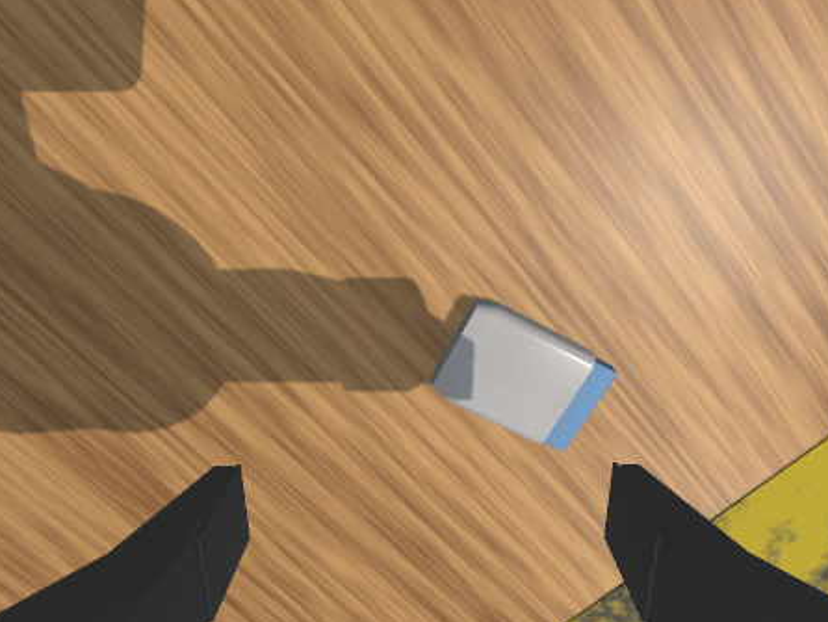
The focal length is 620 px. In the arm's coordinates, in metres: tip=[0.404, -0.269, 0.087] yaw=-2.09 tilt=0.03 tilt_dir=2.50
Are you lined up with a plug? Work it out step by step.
Plug: pixel (520, 375)
Where the gripper would land: (426, 370)
Offset right in the image ≈ 0.028 m
Offset up in the image ≈ 0.002 m
Image right, in the arm's axes = (cos(yaw), sin(yaw)) = (cos(-2.09), sin(-2.09)) = (-0.496, -0.868)
Image up, in the arm's axes = (-sin(yaw), cos(yaw)) = (0.868, -0.496)
Move = offset right × image right + offset up × image up = 0.028 × (-0.496, -0.868) + 0.002 × (0.868, -0.496) = (-0.012, -0.025) m
Goal = tip + move = (0.404, -0.269) + (-0.012, -0.025) = (0.392, -0.294) m
Length of the move = √((-0.012)² + (-0.025)²) = 0.028 m
Lined up (within 0.02 m)? 0.028 ≥ 0.02, so no
